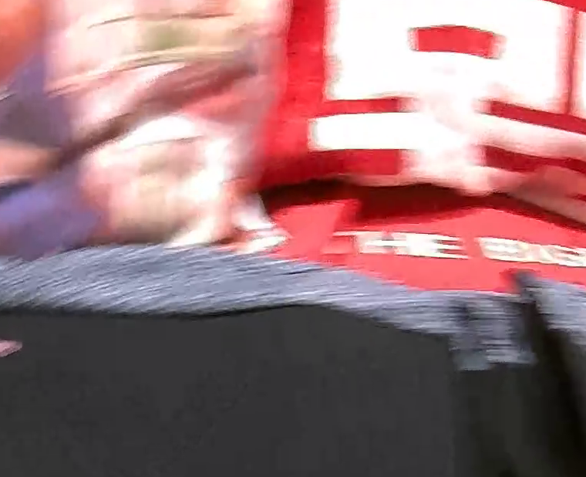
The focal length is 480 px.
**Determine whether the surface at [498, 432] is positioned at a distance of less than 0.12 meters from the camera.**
no

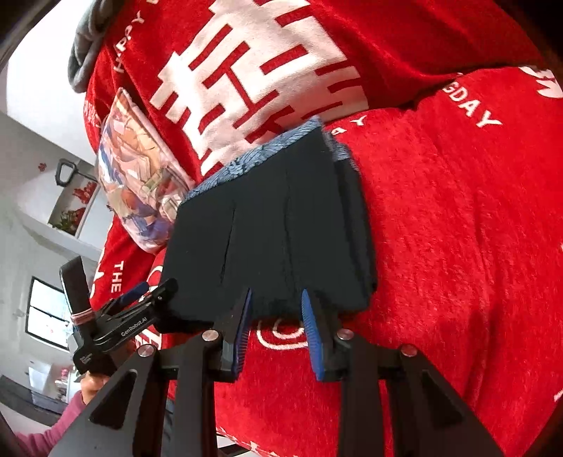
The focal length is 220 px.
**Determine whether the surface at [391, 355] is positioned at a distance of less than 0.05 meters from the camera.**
no

